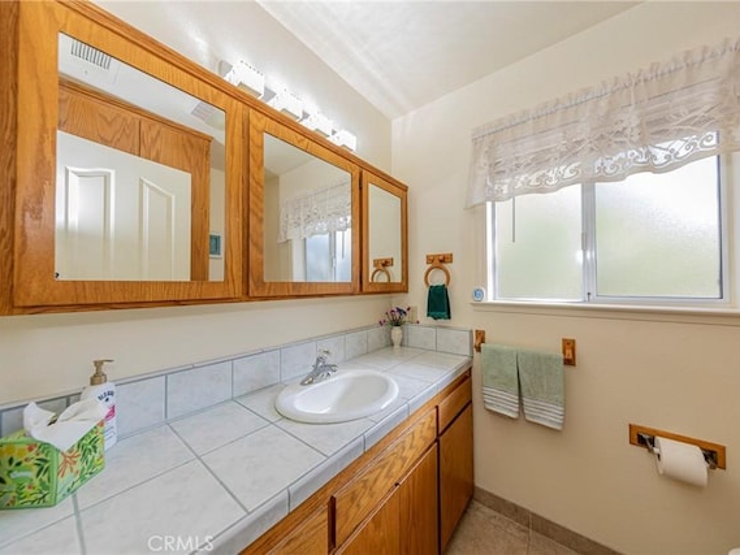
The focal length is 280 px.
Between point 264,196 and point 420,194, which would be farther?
point 420,194

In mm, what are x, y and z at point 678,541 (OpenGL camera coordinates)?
(1212, -1045, -1153)

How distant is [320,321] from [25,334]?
0.97 m

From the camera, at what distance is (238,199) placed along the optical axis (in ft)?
2.94

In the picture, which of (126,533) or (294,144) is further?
(294,144)

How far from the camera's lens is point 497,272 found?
64.7 inches

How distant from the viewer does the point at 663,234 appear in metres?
1.27

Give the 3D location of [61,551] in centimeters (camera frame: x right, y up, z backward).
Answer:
(-50, -45, -43)

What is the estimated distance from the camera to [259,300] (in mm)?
992

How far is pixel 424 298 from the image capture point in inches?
71.4

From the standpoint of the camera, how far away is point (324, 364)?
1.24m

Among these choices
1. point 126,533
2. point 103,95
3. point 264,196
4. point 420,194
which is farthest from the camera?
point 420,194

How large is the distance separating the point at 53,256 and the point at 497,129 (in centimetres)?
185

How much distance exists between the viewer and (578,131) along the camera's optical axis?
51.3 inches

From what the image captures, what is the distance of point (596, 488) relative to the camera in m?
1.31

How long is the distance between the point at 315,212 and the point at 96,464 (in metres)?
1.05

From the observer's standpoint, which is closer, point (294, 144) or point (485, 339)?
point (294, 144)

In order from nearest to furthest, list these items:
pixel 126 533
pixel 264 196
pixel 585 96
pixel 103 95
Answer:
1. pixel 126 533
2. pixel 103 95
3. pixel 264 196
4. pixel 585 96

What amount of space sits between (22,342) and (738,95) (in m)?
2.31

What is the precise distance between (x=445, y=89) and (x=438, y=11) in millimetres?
495

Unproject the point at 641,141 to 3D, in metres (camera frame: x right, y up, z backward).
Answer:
(1.08, 0.55, -1.16)

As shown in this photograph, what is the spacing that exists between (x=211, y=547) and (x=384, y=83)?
2084mm

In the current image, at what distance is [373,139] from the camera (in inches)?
72.4
